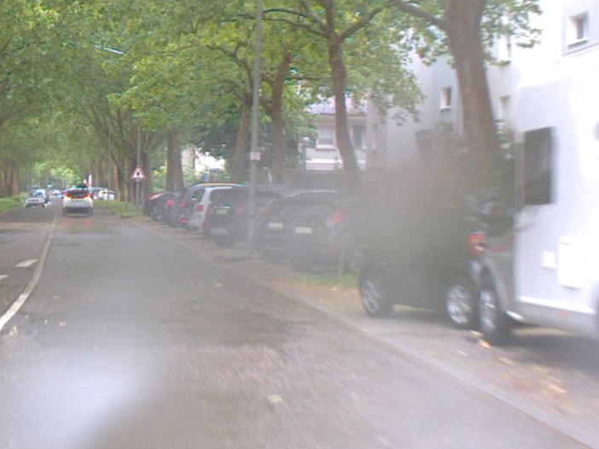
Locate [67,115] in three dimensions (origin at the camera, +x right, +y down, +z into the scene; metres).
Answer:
(-13.13, -5.85, 77.31)

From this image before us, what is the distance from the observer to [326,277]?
23763mm

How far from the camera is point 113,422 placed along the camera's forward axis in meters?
9.30

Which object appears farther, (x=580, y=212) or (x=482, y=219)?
(x=482, y=219)

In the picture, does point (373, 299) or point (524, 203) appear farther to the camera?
point (373, 299)

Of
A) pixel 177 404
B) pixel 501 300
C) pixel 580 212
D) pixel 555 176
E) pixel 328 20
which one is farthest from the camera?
pixel 328 20

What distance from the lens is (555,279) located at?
12.4m

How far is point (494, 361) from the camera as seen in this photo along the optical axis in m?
12.6

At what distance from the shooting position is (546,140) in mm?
12604

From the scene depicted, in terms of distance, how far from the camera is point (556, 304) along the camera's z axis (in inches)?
485

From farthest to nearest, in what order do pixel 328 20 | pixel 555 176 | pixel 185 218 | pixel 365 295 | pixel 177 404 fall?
1. pixel 185 218
2. pixel 328 20
3. pixel 365 295
4. pixel 555 176
5. pixel 177 404

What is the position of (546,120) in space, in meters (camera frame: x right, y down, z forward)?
(2.20, -0.89, 12.57)

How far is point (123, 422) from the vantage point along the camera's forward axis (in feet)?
30.4

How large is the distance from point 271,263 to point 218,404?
66.0 feet

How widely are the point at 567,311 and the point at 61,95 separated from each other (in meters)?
67.3

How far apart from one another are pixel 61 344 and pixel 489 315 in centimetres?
449

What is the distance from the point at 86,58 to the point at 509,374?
69162 millimetres

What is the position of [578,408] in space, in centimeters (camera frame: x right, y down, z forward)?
(202, 127, 1030)

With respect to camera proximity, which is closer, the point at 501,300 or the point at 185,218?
the point at 501,300

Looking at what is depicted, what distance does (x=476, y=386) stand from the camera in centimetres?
1159

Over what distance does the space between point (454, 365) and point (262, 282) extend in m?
11.9

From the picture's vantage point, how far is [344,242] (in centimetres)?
2288

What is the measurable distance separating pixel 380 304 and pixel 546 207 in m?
5.34
